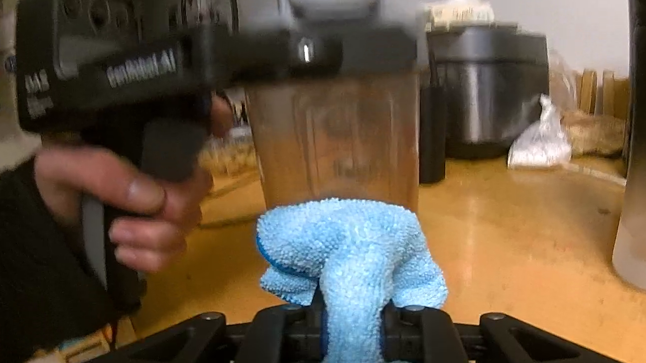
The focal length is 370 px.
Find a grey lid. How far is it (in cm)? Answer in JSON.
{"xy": [494, 43], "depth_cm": 47.6}
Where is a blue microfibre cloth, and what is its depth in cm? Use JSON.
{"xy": [366, 254], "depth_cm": 10.8}
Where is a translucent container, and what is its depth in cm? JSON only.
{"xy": [344, 135], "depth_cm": 14.7}
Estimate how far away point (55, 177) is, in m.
0.148
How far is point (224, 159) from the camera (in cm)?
60.0
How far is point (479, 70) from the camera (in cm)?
49.4
